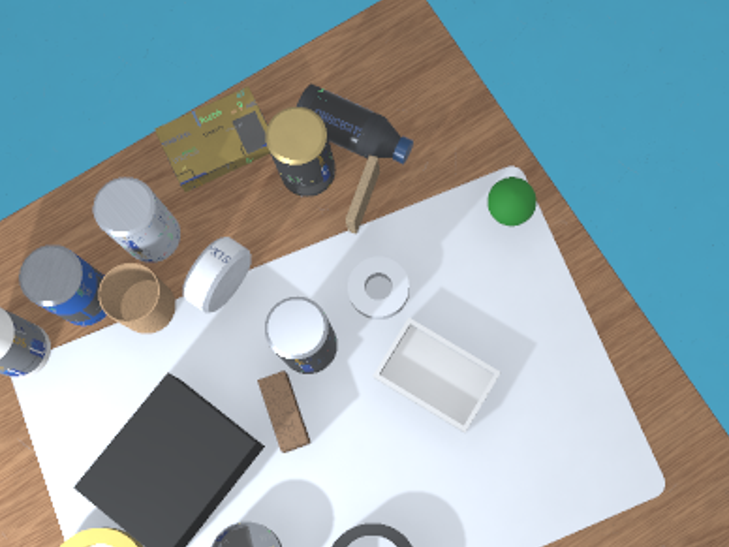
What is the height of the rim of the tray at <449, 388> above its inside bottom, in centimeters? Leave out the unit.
1.3
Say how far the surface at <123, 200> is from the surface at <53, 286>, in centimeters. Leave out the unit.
11.5
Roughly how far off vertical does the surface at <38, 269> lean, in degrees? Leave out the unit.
90
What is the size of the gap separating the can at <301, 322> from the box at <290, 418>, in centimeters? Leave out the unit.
0.7
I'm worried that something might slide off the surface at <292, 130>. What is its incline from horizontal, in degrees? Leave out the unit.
0
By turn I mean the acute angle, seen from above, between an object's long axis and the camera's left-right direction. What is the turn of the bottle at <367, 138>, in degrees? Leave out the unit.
26
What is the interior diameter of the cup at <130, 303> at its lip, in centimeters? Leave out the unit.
6.3
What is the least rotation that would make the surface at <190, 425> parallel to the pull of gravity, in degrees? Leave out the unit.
90
